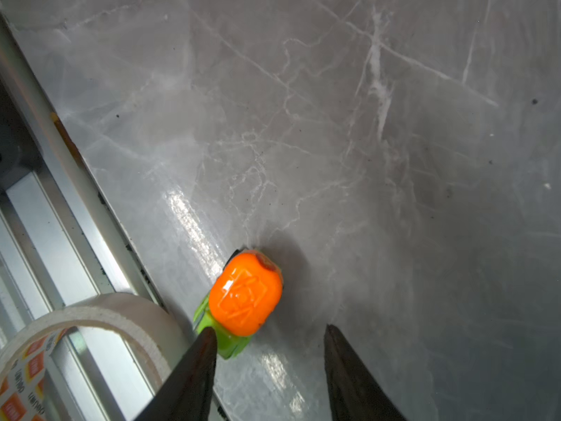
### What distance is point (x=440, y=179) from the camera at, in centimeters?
About 12.9 cm.

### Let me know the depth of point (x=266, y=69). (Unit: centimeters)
About 13.3 cm.

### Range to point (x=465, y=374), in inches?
About 5.0 in.

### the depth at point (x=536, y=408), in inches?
About 4.9 in.

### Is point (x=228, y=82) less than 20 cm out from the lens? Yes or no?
Yes.

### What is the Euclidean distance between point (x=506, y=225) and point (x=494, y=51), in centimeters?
About 8.8 cm.

